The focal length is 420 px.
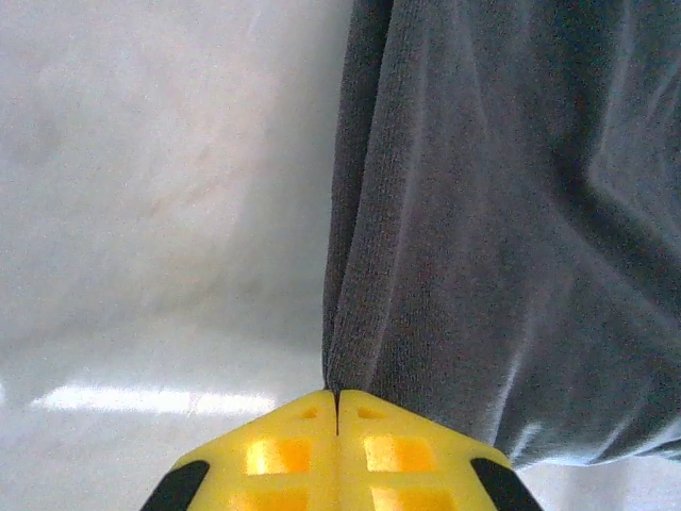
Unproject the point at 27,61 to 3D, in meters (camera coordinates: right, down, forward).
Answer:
(-0.063, -0.040, 0.085)

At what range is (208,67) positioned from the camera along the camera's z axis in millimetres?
103

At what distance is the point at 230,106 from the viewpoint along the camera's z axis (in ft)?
0.355

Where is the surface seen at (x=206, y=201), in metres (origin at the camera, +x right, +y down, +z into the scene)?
(-0.034, -0.015, 0.111)

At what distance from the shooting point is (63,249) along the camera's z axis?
9.7 centimetres

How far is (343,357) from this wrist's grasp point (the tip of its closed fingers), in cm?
1.3

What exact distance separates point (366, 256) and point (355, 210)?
0.044ft

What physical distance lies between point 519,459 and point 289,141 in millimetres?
166

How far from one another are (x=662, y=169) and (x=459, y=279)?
0.137m

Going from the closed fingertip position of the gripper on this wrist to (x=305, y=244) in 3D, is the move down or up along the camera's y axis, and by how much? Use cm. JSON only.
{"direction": "up", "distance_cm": 3.9}

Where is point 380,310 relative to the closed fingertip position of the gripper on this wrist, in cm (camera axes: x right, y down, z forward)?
(1.1, -2.2, 1.2)

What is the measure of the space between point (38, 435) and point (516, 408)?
16.3 cm

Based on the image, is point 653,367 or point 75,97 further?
point 653,367

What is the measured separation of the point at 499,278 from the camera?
0.155m

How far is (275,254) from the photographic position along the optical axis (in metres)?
0.125

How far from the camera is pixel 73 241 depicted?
9.7 cm

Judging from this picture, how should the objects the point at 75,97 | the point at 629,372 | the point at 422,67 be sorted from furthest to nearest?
the point at 629,372 > the point at 422,67 > the point at 75,97

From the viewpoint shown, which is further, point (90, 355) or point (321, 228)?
point (321, 228)

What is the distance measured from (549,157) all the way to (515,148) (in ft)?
0.059

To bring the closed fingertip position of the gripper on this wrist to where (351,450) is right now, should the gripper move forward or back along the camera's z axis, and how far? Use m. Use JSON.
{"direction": "back", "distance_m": 0.027}

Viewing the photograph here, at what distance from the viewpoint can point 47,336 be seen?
0.099 metres

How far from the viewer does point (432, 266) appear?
0.449 ft

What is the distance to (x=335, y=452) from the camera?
65mm

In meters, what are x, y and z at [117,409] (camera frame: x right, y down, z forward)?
(-0.058, 0.041, 0.111)

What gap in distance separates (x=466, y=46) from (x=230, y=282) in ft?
0.340

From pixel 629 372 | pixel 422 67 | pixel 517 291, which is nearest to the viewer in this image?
pixel 422 67

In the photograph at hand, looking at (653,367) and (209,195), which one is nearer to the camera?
(209,195)
